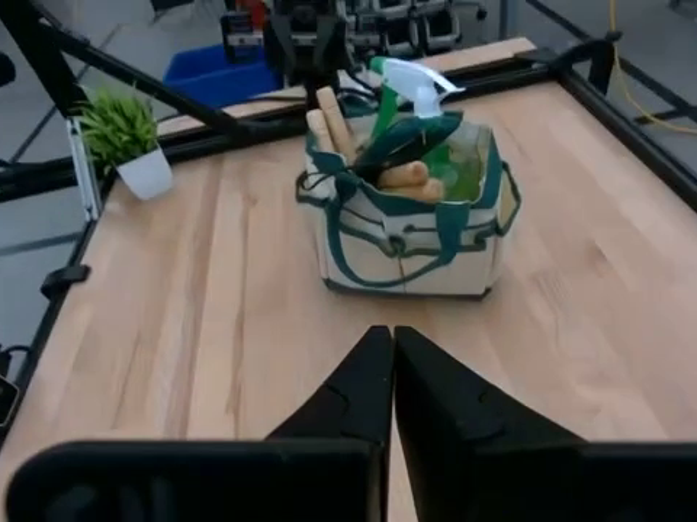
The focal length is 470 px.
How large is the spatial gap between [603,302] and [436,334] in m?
0.157

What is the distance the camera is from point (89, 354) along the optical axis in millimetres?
500

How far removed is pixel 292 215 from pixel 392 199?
269 mm

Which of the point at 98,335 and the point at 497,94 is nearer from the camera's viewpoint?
the point at 98,335

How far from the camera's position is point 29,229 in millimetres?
2314

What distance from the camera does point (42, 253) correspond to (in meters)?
2.144

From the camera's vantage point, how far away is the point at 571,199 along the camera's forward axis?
21.28 inches

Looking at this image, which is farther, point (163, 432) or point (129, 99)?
point (129, 99)

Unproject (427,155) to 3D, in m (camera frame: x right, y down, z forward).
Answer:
(0.068, -0.090, 0.403)

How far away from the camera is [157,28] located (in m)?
4.107

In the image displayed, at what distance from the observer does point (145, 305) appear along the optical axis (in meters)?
0.539

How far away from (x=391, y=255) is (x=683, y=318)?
26.3 centimetres

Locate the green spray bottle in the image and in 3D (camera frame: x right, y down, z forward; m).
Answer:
(408,87), at (0.052, -0.151, 0.408)

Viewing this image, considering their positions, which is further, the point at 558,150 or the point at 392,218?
the point at 558,150

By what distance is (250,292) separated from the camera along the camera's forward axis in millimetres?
525

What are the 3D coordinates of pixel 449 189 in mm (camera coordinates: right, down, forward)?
(84, -60, 391)

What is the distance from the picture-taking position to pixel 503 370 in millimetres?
404

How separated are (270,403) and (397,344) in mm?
355
